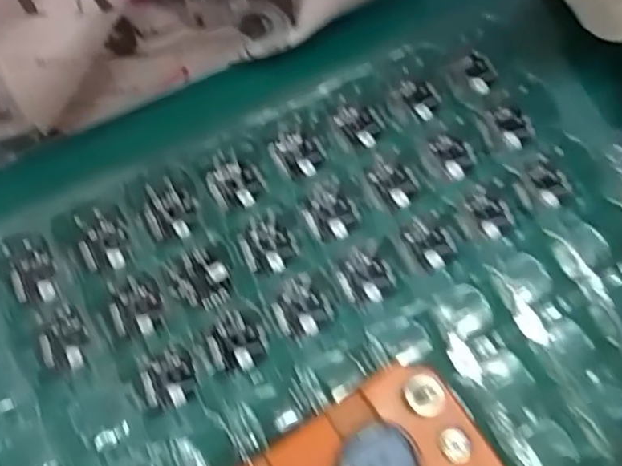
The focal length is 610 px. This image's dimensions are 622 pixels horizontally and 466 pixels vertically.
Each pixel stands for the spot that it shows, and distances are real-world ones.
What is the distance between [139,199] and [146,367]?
0.248 ft

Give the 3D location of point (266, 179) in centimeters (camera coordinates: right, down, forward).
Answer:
(-2.0, -2.4, 28.0)

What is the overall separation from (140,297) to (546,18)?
0.219 meters

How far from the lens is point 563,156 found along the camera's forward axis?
26.6 cm

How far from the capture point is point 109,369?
0.256m

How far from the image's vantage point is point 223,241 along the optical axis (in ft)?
0.890

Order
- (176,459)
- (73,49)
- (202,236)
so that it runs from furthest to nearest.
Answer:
(202,236), (176,459), (73,49)

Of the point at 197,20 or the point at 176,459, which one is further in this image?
the point at 197,20

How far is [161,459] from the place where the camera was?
247mm

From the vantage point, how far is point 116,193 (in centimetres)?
27.8

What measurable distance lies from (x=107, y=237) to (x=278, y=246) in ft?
0.246

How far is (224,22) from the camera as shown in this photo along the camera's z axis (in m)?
0.291

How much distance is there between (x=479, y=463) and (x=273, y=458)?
7.3 centimetres

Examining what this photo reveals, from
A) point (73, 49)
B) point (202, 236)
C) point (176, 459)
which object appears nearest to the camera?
point (73, 49)

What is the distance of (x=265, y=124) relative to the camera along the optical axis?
28.6cm

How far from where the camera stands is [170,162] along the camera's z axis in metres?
0.284

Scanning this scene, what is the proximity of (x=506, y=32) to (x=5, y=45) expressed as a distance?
8.32 inches

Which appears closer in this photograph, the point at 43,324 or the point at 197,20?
the point at 43,324

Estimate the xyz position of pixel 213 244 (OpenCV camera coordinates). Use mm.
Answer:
(-43, 5, 271)

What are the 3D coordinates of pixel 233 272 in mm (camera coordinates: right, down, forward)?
(-34, 17, 268)

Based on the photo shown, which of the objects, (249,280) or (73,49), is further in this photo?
(249,280)

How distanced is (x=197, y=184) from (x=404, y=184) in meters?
0.094

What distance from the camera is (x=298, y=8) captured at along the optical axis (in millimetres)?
260
